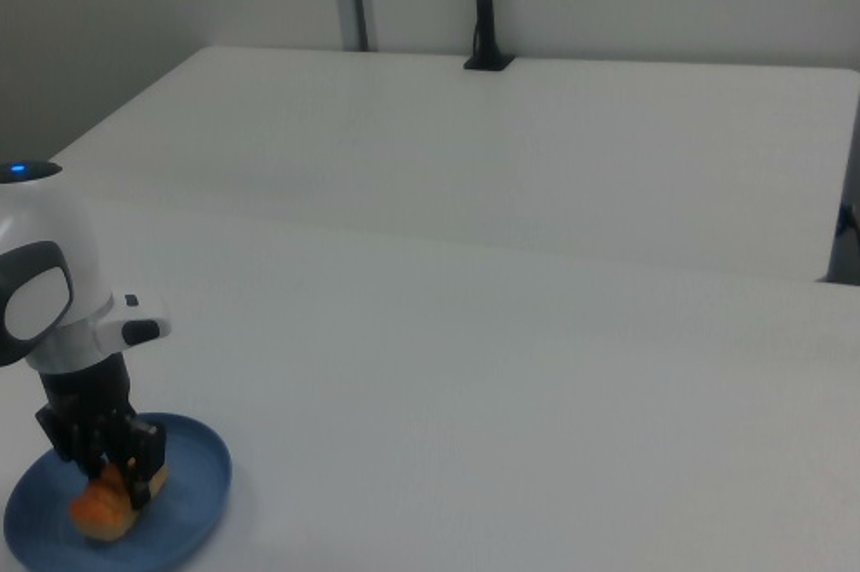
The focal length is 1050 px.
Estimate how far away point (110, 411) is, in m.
0.950
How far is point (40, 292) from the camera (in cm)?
82.0
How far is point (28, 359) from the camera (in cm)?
91.8
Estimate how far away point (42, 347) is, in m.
0.898
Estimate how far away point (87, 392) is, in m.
0.931
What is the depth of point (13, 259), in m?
0.809
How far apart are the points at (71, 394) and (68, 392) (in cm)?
0.4
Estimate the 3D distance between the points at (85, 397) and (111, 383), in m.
0.026
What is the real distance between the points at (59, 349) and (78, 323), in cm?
2.9
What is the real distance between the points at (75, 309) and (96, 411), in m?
0.107
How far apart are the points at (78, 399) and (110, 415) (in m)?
0.039
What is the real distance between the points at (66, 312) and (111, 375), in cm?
8.5
